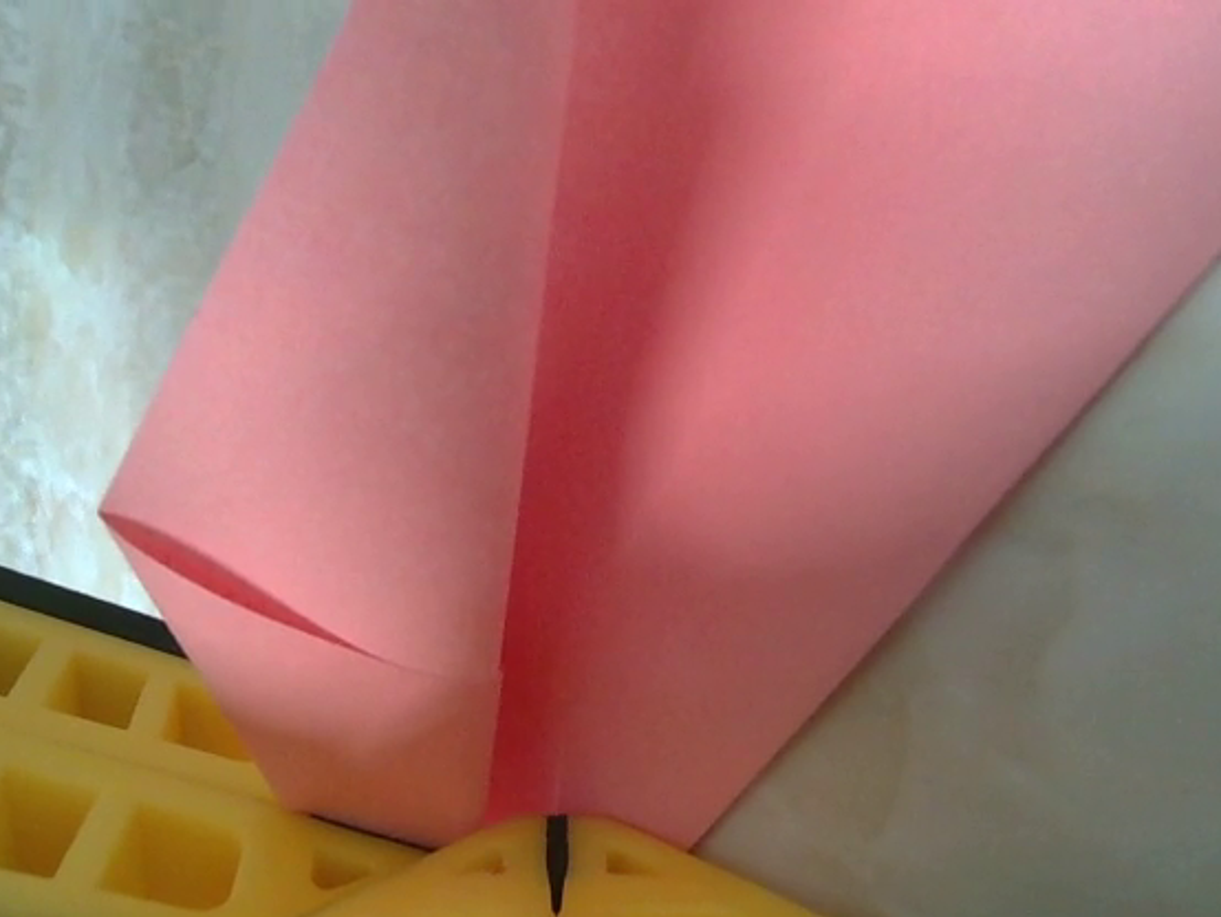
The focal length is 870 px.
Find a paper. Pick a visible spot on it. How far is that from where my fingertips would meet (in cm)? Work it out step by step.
Where the fingertips would meet: at (561, 866), depth ≈ 9.3 cm
Paper: at (812, 259), depth ≈ 6.9 cm
Ahead = object depth − fingertip depth = 6.9 − 9.3 = -2.4 cm
Right of the fingertips ≈ 2.0 cm
Down from the fingertips ≈ -5.8 cm
Straight-line distance = √(ahead² + right² + down²) = √((-2.4)² + 2.0² + (-5.8)²) = 6.6 cm
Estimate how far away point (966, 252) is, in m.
0.062
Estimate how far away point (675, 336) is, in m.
0.077
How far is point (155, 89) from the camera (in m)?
0.168
